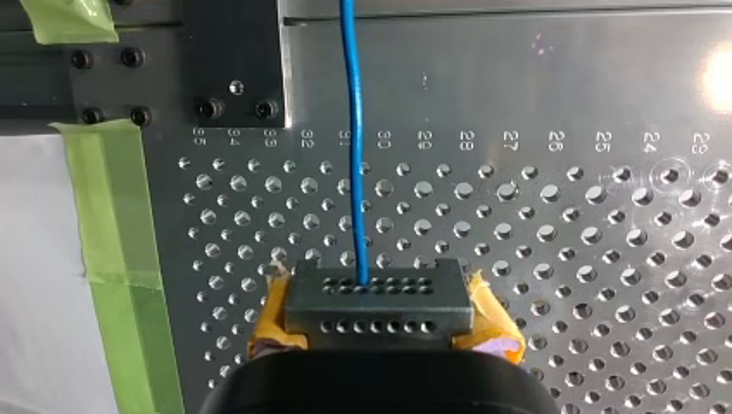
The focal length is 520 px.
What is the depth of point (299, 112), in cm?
26.0
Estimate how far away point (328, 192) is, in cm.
27.0
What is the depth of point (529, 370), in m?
0.278
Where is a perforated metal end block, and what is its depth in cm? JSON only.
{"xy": [404, 313], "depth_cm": 10.8}
